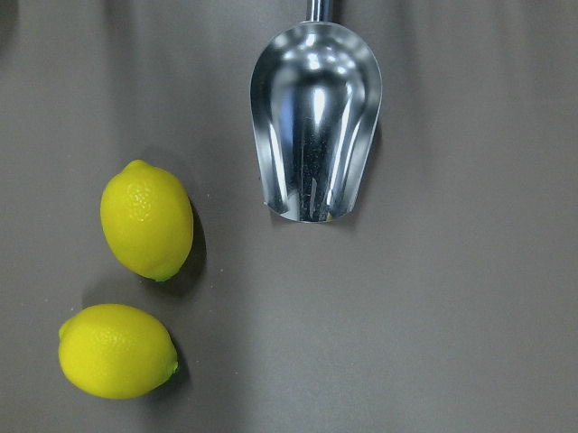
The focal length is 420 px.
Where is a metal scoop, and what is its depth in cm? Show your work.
Location: (316, 81)
Edges: (252, 110), (377, 110)
Size in pixels = 377 - 252 = 125 px
Real size ~ 9.5 cm
Distance from the camera = focal length * real size / size in pixels = 420 * 9.5 / 125 = 31.9 cm
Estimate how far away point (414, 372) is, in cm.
34.9
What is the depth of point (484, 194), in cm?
34.3
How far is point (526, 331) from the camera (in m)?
0.34
